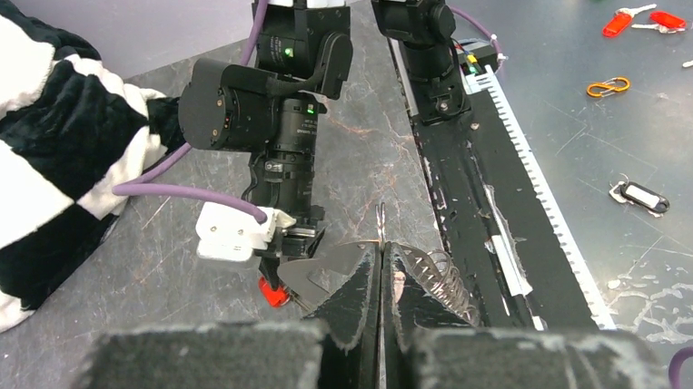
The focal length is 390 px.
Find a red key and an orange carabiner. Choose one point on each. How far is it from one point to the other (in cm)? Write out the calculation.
Red key: at (663, 19), depth ≈ 52.8 cm
Orange carabiner: at (609, 85), depth ≈ 49.4 cm
Difference in the image plane ≈ 13.7 cm
Depth difference = 52.8 - 49.4 = 3.4 cm
Distance = √(difference in the image plane² + depth difference²) = √(13.7² + 3.4²) = 14.1 cm
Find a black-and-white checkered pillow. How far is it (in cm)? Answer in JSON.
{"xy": [85, 126], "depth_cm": 51.4}
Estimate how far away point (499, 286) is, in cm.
40.0
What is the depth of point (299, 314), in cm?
43.5
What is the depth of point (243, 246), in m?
0.279
